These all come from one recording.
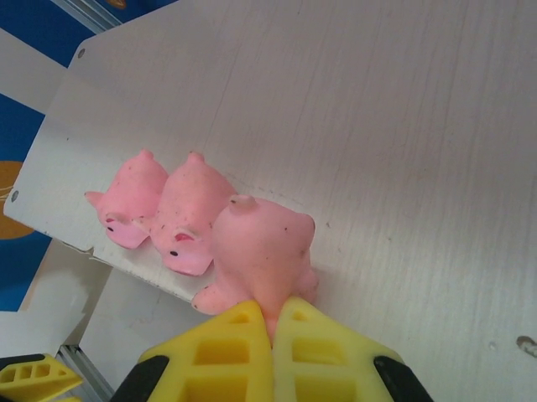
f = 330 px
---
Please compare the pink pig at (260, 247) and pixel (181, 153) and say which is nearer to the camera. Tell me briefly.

The pink pig at (260, 247) is in front.

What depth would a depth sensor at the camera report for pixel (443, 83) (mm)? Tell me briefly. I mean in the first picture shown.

Looks like 110 millimetres.

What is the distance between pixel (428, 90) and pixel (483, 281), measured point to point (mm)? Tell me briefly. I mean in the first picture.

65 millimetres

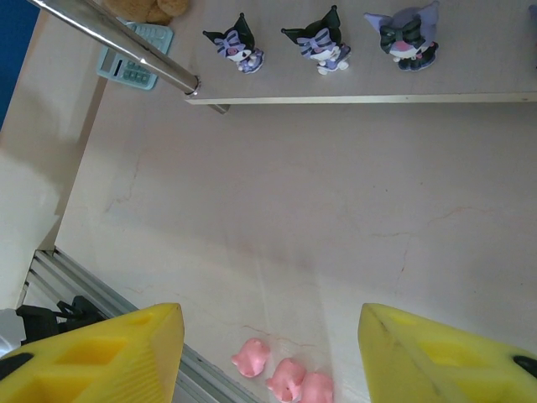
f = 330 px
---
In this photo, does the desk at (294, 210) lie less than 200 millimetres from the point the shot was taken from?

Nope.

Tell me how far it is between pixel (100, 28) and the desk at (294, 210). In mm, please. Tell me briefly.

About 278 millimetres apart.

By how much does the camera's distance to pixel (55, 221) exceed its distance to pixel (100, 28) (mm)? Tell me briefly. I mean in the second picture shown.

Pixel (55, 221) sits 418 millimetres further back.

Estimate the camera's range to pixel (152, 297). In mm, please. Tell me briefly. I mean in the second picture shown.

That's 498 millimetres.

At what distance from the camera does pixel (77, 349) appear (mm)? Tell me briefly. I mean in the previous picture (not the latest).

Its depth is about 782 millimetres.

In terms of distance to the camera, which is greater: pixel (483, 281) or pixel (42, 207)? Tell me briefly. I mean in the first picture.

Pixel (42, 207) is the farther one.

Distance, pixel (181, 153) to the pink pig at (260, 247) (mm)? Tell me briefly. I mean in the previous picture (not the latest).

Just about 114 millimetres.

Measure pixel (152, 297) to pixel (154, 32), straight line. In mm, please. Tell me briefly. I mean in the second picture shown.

Looks like 466 millimetres.

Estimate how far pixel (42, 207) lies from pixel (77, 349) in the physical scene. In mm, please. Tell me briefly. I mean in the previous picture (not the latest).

approx 682 millimetres

